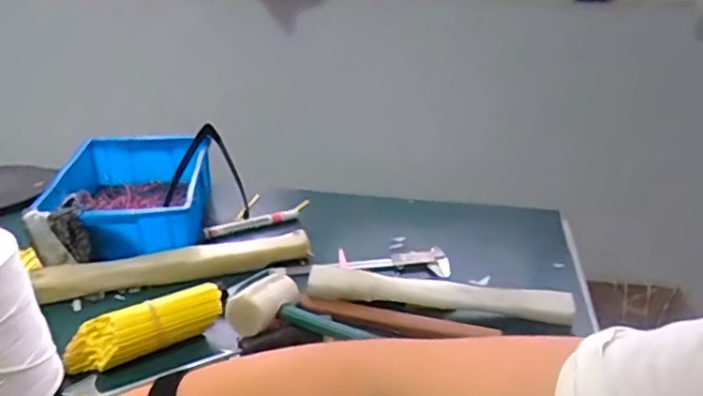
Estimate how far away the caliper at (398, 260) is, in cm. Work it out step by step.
Edges: (338, 252), (450, 263)
Real span ≈ 14.8 cm
Apparent span = √((450 − 338)² + (263 − 252)²) = 113 px
Focal length ≈ 590 px
Depth = focal length × real span / apparent span = 590 × 14.8 / 113 = 77.3 cm
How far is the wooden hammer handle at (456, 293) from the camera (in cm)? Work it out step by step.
Edges: (308, 279), (575, 310)
Real span ≈ 30.7 cm
Apparent span = √((575 − 308)² + (310 − 279)²) = 269 px
Depth = focal length × real span / apparent span = 590 × 30.7 / 269 = 67.3 cm
